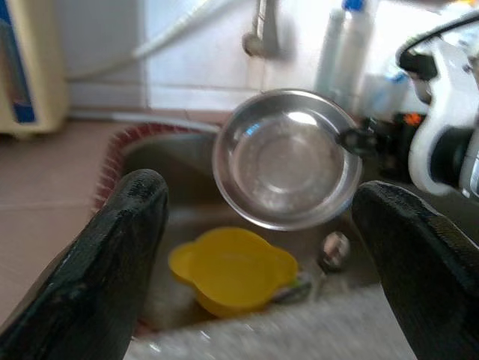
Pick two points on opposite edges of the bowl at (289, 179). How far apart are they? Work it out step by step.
Physical span ≈ 15.3 cm
Endpoints: (274, 91), (298, 229)
Span in the image = √((298 − 274)² + (229 − 91)²) = 140 px
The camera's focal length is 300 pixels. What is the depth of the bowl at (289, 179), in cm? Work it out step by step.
Depth = focal length × physical span ÷ span in the image = 300 × 15.3 ÷ 140 = 32.8 cm
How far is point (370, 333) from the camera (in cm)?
14.1
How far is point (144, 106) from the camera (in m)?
0.474
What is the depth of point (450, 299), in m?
0.061
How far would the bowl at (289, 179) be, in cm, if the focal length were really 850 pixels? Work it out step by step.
Depth = focal length × physical span ÷ span in the image = 850 × 15.3 ÷ 140 = 92.9 cm
